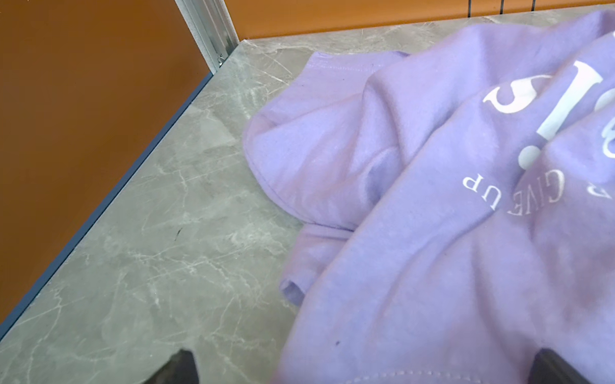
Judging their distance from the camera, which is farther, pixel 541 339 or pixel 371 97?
pixel 371 97

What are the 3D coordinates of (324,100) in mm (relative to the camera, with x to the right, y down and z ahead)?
(18, -80, 316)

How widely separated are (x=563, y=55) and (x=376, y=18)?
322 mm

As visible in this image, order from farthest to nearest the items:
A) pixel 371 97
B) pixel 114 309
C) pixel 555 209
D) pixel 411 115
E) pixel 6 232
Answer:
pixel 6 232 → pixel 114 309 → pixel 371 97 → pixel 411 115 → pixel 555 209

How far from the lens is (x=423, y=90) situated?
16.8 centimetres

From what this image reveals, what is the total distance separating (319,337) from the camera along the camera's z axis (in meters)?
0.124

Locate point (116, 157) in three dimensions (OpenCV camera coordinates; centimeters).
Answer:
(-19.1, -3.5, 39.5)

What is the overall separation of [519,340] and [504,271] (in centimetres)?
2.2

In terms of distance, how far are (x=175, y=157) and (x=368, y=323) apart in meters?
0.251

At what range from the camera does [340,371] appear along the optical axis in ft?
0.383

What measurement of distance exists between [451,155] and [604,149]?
0.056m

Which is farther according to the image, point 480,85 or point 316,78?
point 316,78

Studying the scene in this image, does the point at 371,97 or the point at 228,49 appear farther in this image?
the point at 228,49

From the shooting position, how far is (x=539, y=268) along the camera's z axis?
101 mm

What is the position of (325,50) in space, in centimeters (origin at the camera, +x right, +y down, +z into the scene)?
(2.3, -15.0, 38.3)

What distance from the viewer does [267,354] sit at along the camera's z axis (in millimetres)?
181

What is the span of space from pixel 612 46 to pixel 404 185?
0.335ft

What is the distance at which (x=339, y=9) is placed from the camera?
43.5cm

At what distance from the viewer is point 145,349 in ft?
0.679

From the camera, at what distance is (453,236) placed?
0.129 metres

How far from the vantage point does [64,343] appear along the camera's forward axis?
0.228 meters

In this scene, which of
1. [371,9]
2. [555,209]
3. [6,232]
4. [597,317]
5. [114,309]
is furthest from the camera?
[371,9]

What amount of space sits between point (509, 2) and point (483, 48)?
26.6 cm
